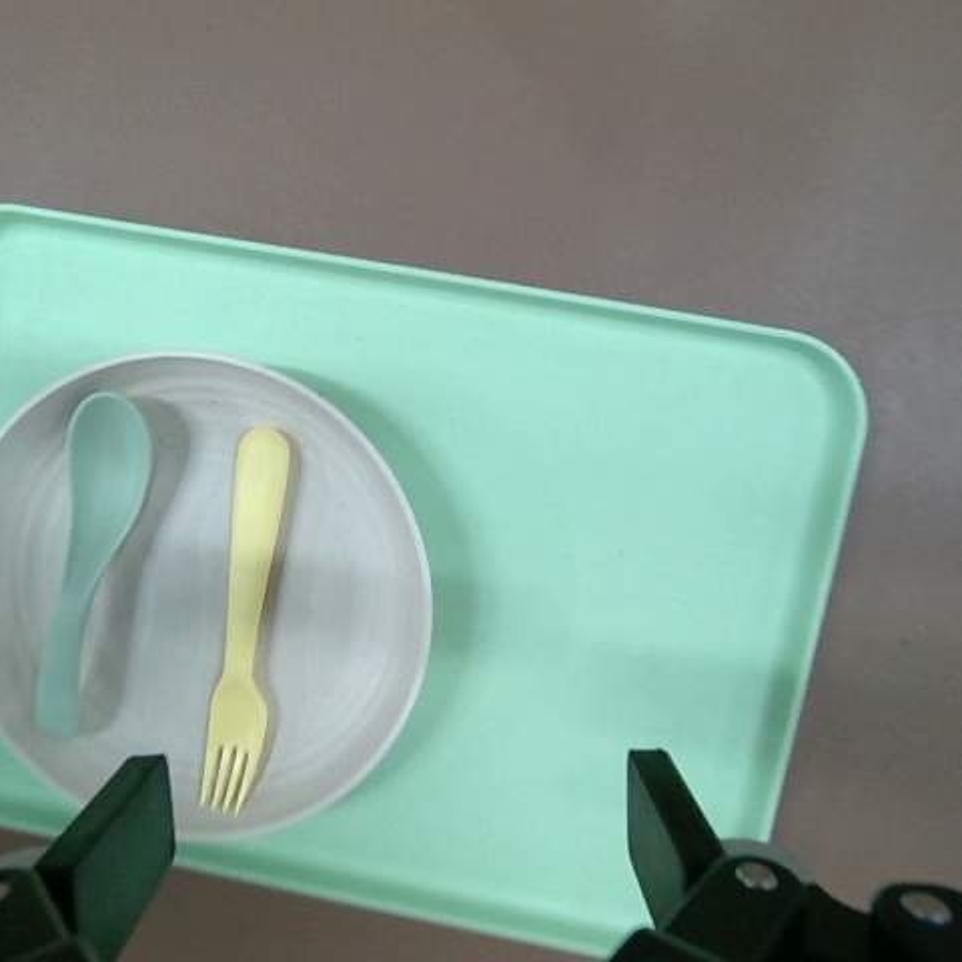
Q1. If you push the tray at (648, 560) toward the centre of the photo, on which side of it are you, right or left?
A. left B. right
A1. B.

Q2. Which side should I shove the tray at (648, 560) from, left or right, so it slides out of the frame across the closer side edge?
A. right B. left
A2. B.

